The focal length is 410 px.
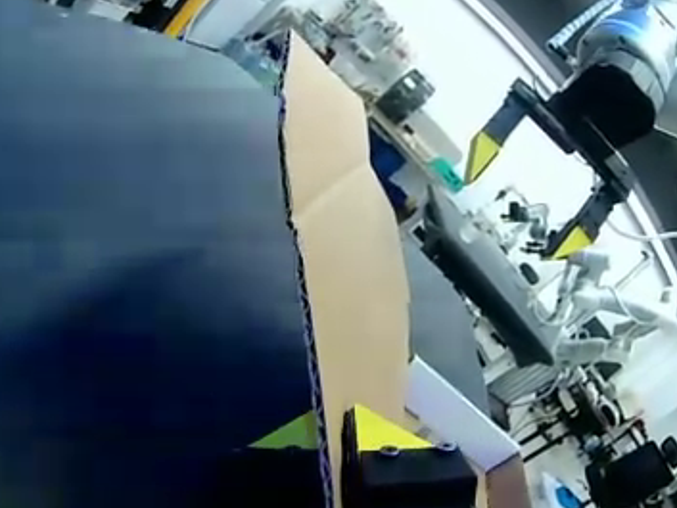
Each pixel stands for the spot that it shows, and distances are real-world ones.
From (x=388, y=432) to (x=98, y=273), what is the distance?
0.154 meters

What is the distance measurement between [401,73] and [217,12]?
2.240 metres

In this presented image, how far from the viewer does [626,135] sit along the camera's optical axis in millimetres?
240

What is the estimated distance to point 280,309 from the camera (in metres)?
0.271

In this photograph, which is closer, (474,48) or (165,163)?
(165,163)

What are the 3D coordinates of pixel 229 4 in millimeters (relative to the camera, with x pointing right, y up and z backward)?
(-1102, 2515, -3422)

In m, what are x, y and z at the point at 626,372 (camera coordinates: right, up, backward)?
(4.336, -1.772, -4.797)

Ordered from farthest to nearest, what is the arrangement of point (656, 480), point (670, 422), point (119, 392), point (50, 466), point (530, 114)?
1. point (670, 422)
2. point (656, 480)
3. point (530, 114)
4. point (119, 392)
5. point (50, 466)

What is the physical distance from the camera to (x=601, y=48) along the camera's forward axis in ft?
0.783

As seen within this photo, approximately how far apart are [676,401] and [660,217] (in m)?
2.846

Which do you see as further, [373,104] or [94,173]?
[373,104]

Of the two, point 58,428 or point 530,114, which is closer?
point 58,428

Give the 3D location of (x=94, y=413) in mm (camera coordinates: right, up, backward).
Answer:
(-92, -59, -124)

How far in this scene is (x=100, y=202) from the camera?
20.3 centimetres

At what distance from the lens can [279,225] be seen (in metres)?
0.362

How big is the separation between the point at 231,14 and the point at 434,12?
2417 millimetres

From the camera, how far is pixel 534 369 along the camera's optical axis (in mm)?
1833

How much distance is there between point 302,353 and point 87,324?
140mm

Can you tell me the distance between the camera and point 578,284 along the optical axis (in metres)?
1.372

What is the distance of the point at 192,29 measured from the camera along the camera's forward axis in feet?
10.943

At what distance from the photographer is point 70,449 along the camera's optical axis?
10.6 centimetres

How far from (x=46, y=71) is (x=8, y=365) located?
0.243 metres

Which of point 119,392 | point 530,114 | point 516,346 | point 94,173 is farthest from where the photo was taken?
point 516,346
